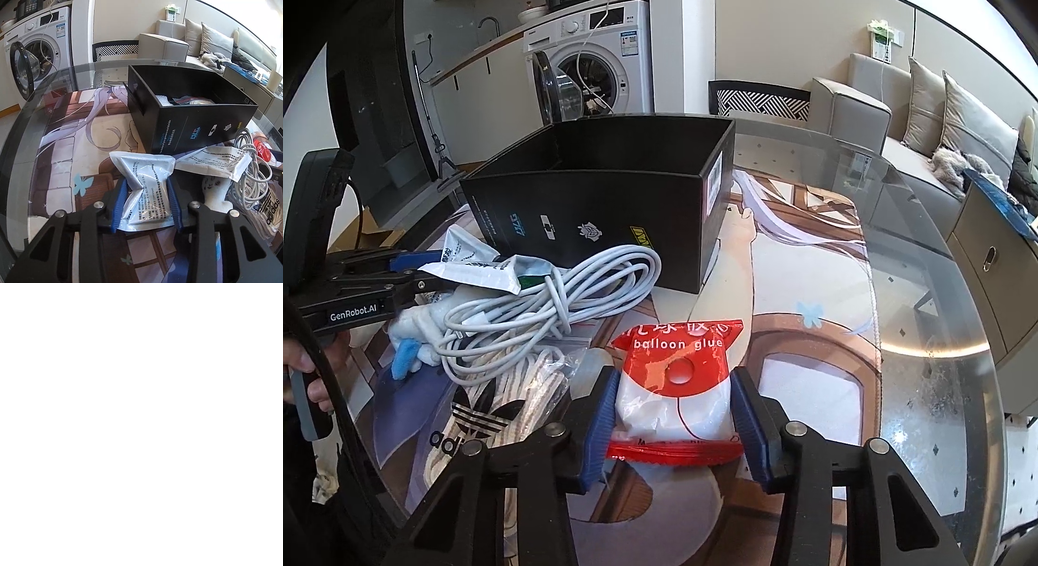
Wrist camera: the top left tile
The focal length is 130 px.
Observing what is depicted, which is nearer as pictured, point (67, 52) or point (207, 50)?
point (67, 52)

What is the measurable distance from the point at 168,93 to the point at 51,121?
0.696 ft

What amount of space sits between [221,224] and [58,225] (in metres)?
0.10

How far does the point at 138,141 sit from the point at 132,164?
0.182 ft

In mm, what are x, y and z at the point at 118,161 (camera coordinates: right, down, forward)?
(-20, 17, 115)

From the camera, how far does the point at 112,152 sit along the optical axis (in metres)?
0.12

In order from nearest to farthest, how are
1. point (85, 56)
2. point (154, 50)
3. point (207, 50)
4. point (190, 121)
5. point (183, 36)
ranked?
point (190, 121) < point (85, 56) < point (154, 50) < point (207, 50) < point (183, 36)

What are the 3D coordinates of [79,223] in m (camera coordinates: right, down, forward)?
(-0.038, 0.048, 0.063)

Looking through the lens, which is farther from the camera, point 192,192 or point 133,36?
point 133,36

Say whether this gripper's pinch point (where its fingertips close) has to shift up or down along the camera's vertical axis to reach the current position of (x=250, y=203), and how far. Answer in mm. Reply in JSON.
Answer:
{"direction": "down", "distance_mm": 25}

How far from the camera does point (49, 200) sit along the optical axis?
11.0 centimetres

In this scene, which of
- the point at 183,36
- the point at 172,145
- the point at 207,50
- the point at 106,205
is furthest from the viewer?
the point at 183,36

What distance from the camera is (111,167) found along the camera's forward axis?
146 millimetres

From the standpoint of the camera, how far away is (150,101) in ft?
0.39

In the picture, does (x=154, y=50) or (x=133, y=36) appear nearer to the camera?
(x=154, y=50)

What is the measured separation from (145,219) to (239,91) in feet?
0.77

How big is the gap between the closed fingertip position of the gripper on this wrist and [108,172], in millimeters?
44

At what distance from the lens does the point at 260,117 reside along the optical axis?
276 mm

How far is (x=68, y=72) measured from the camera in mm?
385

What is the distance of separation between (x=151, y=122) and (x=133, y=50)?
61.59 inches

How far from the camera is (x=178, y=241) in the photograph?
95 mm

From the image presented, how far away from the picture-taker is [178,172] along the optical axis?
145mm

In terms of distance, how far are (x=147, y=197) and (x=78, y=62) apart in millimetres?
1104

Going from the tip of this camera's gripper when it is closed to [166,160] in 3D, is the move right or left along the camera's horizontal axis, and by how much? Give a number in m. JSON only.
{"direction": "right", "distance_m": 0.021}

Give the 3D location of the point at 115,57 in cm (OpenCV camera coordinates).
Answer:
(-31.0, -97.5, 130.2)

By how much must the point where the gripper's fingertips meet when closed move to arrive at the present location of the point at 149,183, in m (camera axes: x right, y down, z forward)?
(0.001, 0.000, -0.012)

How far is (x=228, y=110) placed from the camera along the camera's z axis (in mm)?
127
